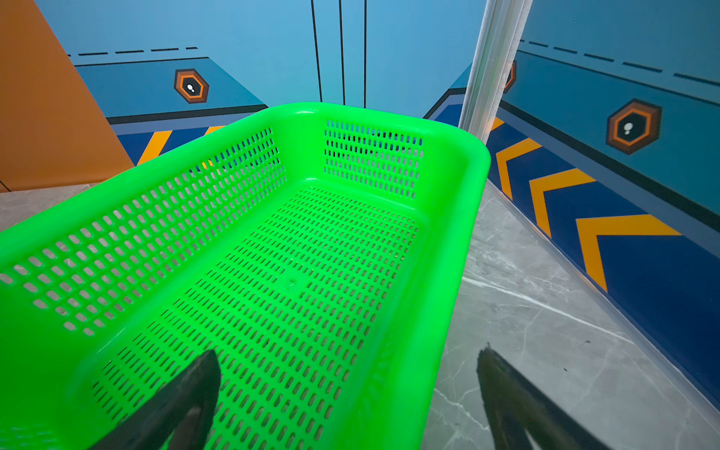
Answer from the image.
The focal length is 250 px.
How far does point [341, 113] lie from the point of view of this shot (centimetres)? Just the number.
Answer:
29.8
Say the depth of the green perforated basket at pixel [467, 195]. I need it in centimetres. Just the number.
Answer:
18.4
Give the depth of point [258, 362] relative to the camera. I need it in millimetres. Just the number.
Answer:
188
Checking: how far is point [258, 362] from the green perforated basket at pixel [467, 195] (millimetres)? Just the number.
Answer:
192
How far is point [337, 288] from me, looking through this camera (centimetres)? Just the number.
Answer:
23.3
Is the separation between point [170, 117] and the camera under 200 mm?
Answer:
nope
